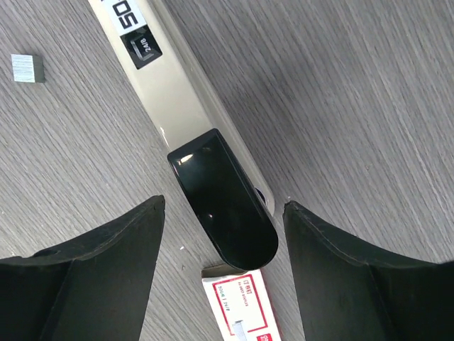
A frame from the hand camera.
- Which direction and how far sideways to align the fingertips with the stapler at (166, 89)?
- Should be 0.024 meters to the left.
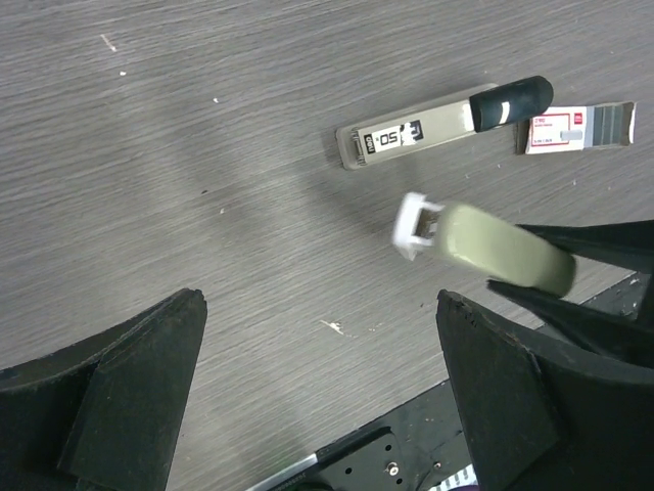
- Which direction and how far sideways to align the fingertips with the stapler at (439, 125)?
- Should be 0.081 meters to the right.
